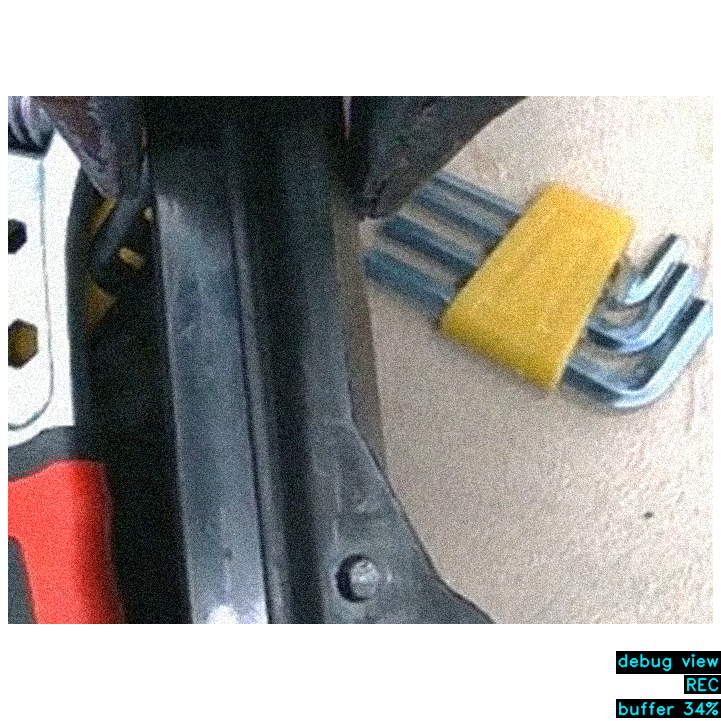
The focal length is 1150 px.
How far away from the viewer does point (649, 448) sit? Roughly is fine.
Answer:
about 21 centimeters
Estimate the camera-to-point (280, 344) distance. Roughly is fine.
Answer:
about 12 centimeters
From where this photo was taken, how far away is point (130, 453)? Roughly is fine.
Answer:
about 15 centimeters
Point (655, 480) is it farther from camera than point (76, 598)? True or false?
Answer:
true
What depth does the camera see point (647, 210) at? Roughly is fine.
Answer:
about 22 centimeters
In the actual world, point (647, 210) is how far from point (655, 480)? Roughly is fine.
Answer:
about 5 centimeters
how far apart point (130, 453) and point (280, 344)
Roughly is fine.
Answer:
about 3 centimeters
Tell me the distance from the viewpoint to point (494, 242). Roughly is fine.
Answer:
about 22 centimeters
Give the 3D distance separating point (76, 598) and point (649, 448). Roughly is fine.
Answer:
about 12 centimeters
